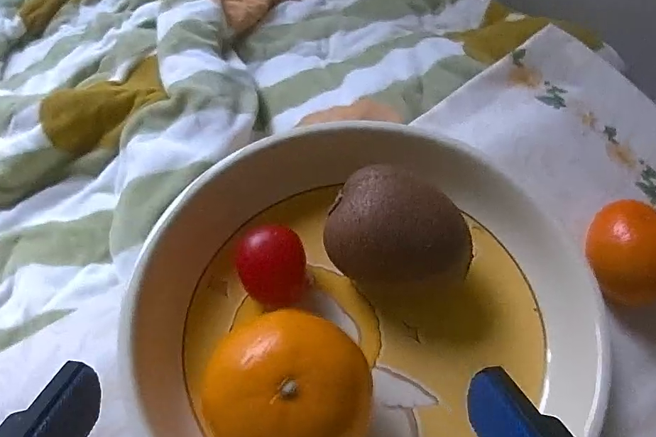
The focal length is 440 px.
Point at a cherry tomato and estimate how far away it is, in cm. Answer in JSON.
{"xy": [271, 254], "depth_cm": 17.6}
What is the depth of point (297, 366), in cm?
12.7
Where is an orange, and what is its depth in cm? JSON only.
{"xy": [287, 382], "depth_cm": 12.4}
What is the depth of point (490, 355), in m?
0.17
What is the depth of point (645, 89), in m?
0.58
